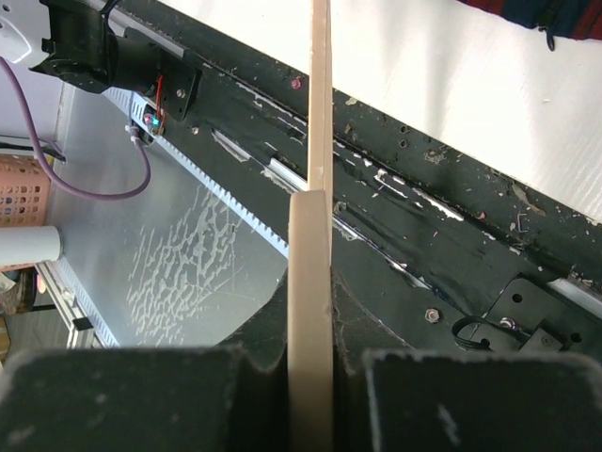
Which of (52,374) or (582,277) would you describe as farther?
(582,277)

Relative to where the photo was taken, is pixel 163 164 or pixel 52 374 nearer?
pixel 52 374

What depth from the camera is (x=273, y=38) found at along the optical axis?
1.378 ft

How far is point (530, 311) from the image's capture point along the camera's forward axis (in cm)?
26.4

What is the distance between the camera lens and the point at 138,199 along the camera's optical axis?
23.87 inches

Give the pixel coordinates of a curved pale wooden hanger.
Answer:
(320, 114)

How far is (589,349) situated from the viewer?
0.794 ft

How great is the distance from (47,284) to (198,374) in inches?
38.85

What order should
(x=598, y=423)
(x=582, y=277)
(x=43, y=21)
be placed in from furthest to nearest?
(x=43, y=21) → (x=582, y=277) → (x=598, y=423)

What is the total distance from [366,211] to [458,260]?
8.9 cm

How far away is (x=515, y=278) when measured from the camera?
0.881 ft

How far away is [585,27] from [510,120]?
0.065 meters

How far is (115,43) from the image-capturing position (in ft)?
1.618

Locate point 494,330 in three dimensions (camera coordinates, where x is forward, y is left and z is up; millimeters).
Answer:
(279, -136, -73)

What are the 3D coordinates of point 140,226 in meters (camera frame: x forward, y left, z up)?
(0.607, 0.235, -0.001)

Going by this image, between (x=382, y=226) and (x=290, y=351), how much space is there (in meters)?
0.278

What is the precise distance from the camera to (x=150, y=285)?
594mm

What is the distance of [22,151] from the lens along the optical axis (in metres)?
0.777
